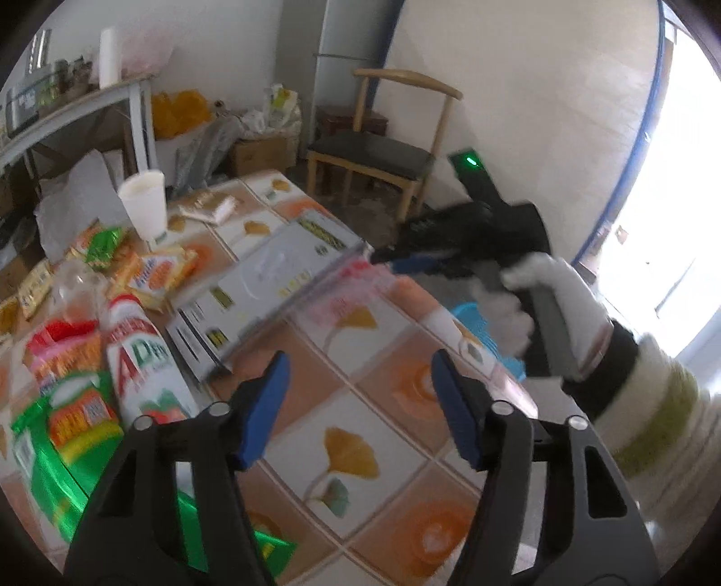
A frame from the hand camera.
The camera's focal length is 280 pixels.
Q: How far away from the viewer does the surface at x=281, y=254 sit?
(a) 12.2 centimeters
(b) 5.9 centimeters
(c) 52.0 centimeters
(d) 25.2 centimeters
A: d
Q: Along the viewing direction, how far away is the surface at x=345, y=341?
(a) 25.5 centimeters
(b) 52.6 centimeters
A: a
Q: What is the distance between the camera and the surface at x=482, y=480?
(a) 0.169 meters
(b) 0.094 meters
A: a
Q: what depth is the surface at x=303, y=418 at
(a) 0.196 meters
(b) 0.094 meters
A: a
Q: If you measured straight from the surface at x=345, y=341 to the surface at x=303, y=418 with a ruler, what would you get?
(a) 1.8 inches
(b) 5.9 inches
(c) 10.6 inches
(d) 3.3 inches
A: d
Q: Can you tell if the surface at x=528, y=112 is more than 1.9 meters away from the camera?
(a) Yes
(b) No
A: b
